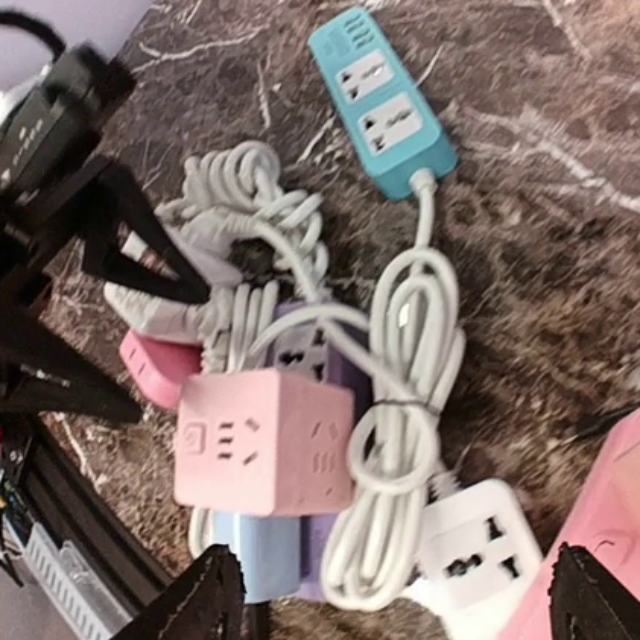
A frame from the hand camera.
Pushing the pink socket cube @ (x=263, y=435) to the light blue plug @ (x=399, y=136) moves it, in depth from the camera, farther
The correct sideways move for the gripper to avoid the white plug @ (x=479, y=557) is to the left.
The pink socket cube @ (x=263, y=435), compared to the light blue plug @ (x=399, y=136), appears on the left side in the image.
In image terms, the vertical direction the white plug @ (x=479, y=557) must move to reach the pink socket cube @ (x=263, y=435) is up.
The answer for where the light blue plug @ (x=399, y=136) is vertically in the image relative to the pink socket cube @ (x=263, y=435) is up.
